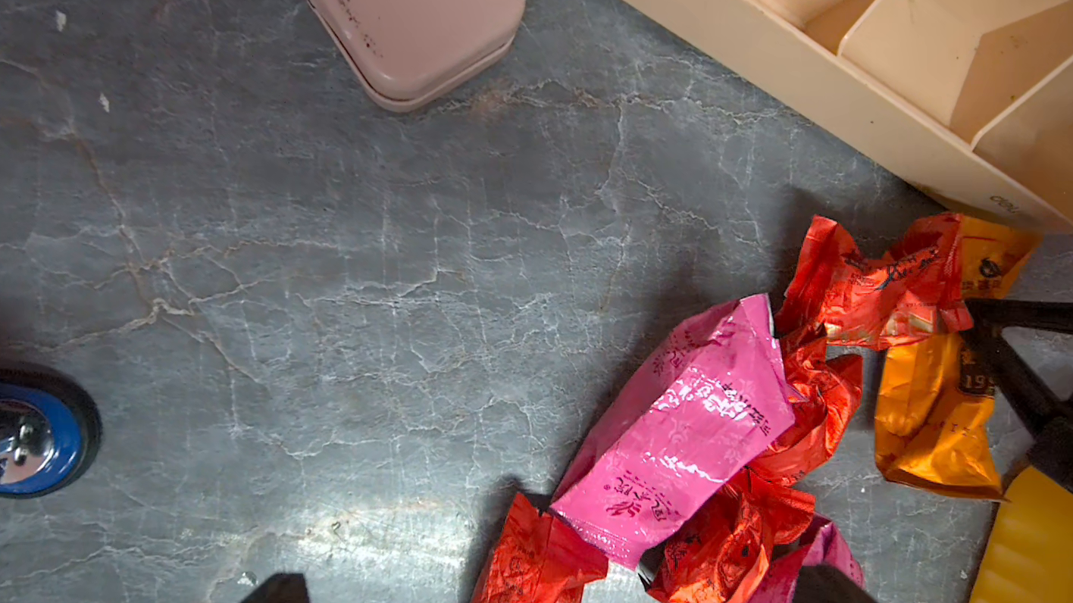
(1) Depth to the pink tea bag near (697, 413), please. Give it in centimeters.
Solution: 20.4 centimeters.
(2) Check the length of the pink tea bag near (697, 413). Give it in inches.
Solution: 4.6 inches.
